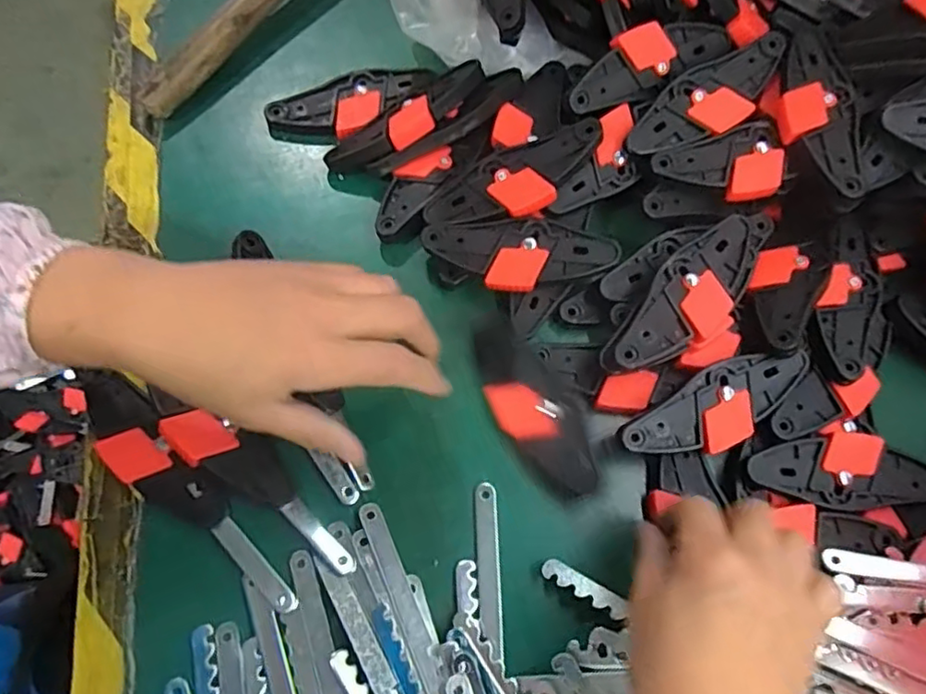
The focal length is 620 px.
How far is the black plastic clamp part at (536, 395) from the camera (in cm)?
38.1
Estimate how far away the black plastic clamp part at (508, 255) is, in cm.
41.4
